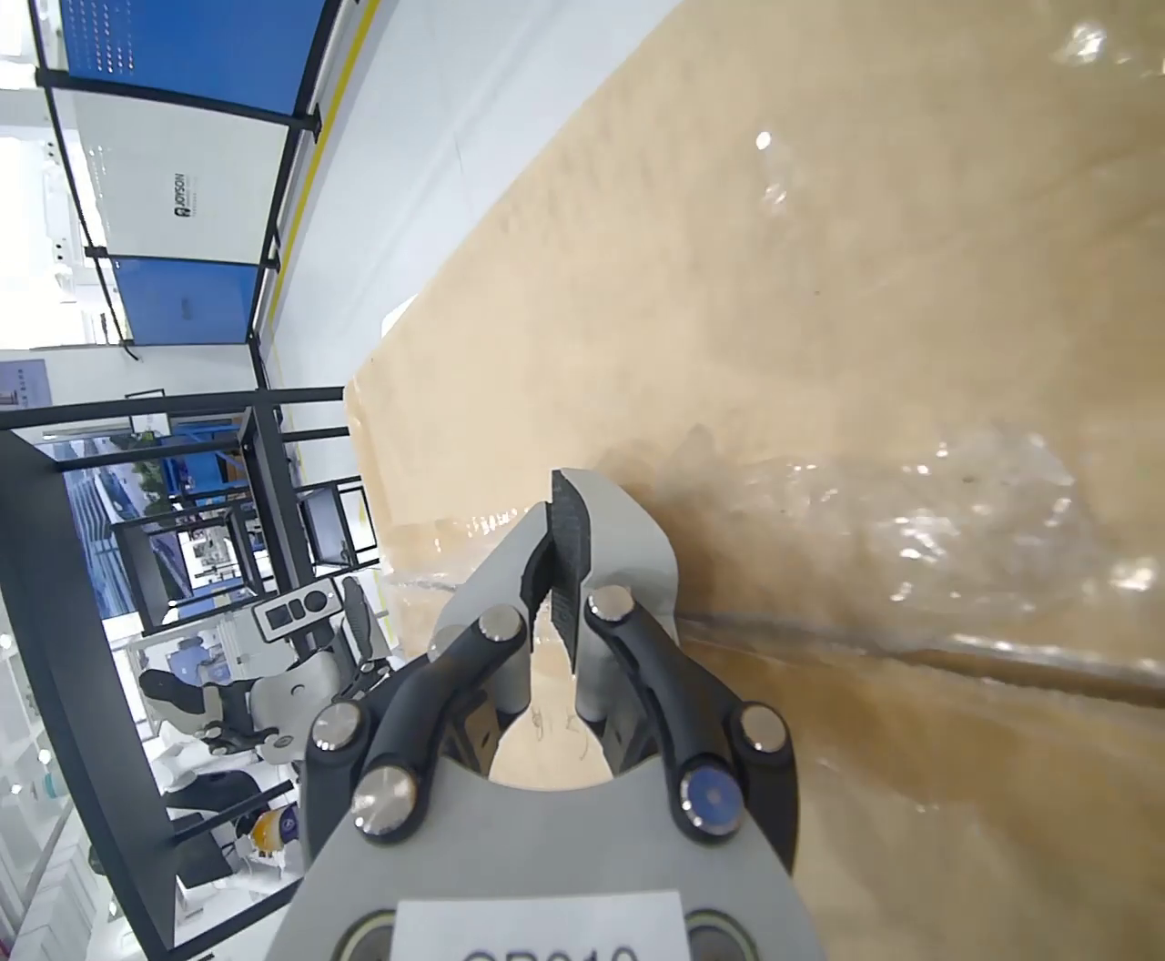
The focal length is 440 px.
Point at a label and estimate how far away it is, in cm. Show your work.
Pixel: (608, 925)
Endpoints: (395, 925), (684, 925)
Size in pixels = 684 - 395 = 289 px
True size ≈ 3.7 cm
Depth = focal length × true size / size in pixels = 440 × 3.7 / 289 = 5.6 cm
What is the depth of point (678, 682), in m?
0.073
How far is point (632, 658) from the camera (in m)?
0.077
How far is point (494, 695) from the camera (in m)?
0.082
